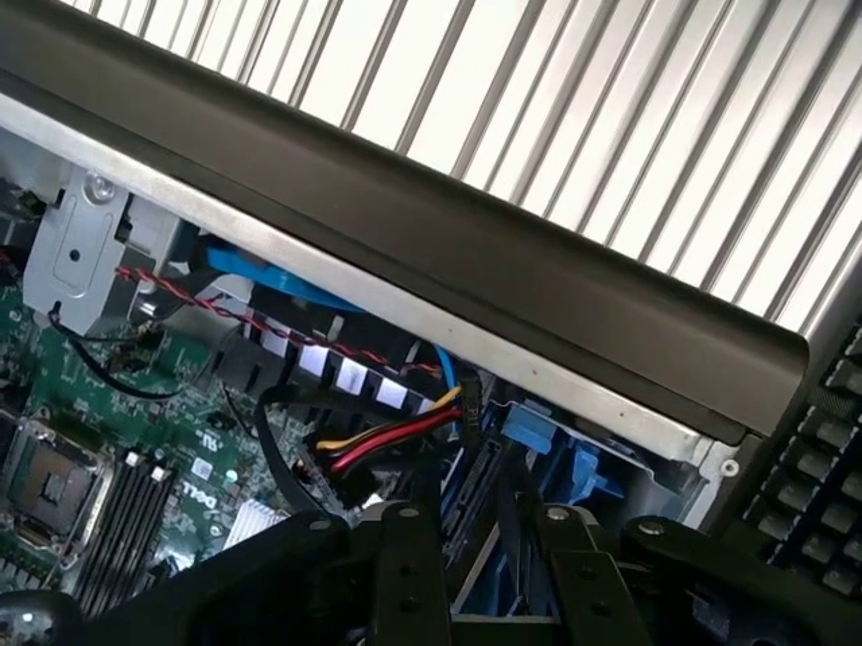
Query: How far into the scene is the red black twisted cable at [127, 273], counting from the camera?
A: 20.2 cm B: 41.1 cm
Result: A
